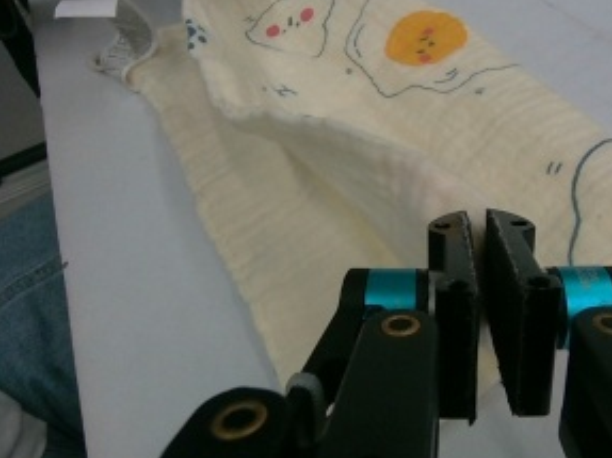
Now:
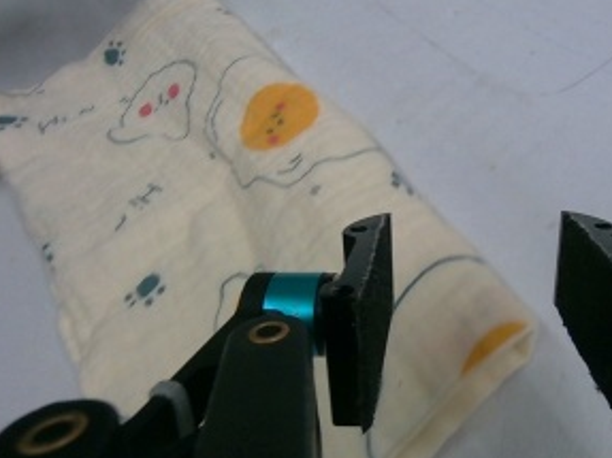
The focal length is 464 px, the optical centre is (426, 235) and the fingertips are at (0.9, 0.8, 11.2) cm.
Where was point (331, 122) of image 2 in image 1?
[482, 43]
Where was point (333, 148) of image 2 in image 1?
[489, 61]
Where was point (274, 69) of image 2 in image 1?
out of view
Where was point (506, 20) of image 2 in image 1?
out of view
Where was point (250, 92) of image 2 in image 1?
[395, 18]
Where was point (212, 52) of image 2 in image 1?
out of view
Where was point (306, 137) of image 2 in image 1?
[459, 55]
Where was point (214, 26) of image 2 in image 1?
out of view
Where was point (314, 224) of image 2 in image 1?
[483, 117]
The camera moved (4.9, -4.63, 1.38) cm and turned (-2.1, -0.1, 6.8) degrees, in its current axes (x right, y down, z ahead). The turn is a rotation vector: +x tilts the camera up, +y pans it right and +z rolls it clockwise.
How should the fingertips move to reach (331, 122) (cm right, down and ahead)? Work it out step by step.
Match in image 1: (482, 43)
Lens distortion: small
With the camera's turn undone = (482, 43) rotated by (2.1, 0.1, -6.8) degrees = (459, 17)
Parallax in x = 459 - 331 = 128 px
Pixels from centre = 459 - 426 = 33 px
Depth = (focal length * move right - pixels from centre * move ahead) / parallax = (464 * 4.9 - 33 * 1.38) / 128 = (2273.6 - 45.54) / 128 = 2228.06 / 128 = 17.4 cm
Right of the camera = (x - centre x) * depth / focal length = (331 - 426) * 17.4 / 464 = -3.6 cm
Down from the camera = (y - centre y) * depth / focal length = (122 - 235) * 17.4 / 464 = -4.2 cm
From the fingertips = (right, down, depth) - fingertips = (-3.6, -4.2, 17.4) - (0.9, 0.8, 11.2) = (-4.5, -5.0, 6.2) cm
Between the fingers? no
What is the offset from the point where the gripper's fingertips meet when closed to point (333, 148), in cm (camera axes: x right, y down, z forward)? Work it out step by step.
Match in image 1: (489, 61)
Lens distortion: small
With the camera's turn undone = (489, 61) rotated by (2.1, 0.1, -6.8) degrees = (468, 35)
Parallax in x = 468 - 333 = 135 px
Pixels from centre = 468 - 426 = 42 px
Depth = (focal length * move right - pixels from centre * move ahead) / parallax = (464 * 4.9 - 42 * 1.38) / 135 = (2273.6 - 57.96) / 135 = 2215.64 / 135 = 16.4 cm
Right of the camera = (x - centre x) * depth / focal length = (333 - 426) * 16.4 / 464 = -3.3 cm
Down from the camera = (y - centre y) * depth / focal length = (148 - 235) * 16.4 / 464 = -3.1 cm
From the fingertips = (right, down, depth) - fingertips = (-3.3, -3.1, 16.4) - (0.9, 0.8, 11.2) = (-4.2, -3.9, 5.2) cm
Between the fingers? no
